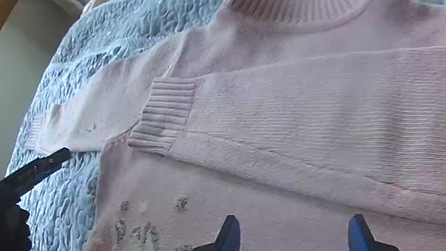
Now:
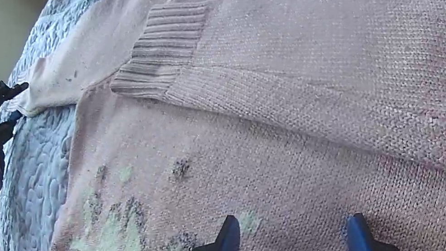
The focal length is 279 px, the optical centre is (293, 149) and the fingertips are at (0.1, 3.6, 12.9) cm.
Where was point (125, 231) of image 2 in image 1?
[144, 246]
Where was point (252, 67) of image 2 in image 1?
[225, 136]
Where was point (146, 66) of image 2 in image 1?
[153, 128]
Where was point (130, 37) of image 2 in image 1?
[138, 100]
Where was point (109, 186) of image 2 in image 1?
[131, 215]
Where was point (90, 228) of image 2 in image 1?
[116, 246]
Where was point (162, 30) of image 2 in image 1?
[163, 100]
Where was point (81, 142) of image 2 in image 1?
[106, 183]
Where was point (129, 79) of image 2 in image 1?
[141, 137]
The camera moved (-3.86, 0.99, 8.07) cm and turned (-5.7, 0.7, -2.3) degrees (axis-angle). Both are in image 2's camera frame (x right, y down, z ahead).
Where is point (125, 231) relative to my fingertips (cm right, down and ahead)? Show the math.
Same point in image 1: (144, 246)
Lens distortion: too large to triangulate
Depth ~ 15.4 cm
Right of the camera ~ -11.1 cm
Down from the camera ~ 5.4 cm
Offset = (right, down, depth) - fingertips = (-11.1, 5.4, 15.4) - (0.1, 3.6, 12.9) = (-11.2, 1.8, 2.5) cm
Would the fingertips close on that exact spot? no
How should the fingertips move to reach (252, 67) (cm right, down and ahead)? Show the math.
Same point in image 1: (225, 136)
Lens distortion: small
Without the rotation = (225, 136) rotated by (5.7, -0.7, 2.3) degrees = (222, 105)
Shift in y = 105 - 67 = 38 px
Pixels from centre = 105 - 149 = -44 px
Depth = (focal length * move down - pixels from centre * move ahead) / shift = (279 * 0.99 - (-44) * 8.07) / 38 = (276.21 - (-355.08)) / 38 = 631.29 / 38 = 16.6 cm
Right of the camera ~ -2.5 cm
Down from the camera ~ -5.1 cm
Offset = (right, down, depth) - fingertips = (-2.5, -5.1, 16.6) - (0.1, 3.6, 12.9) = (-2.6, -8.7, 3.7) cm
Would the fingertips close on that exact spot? no
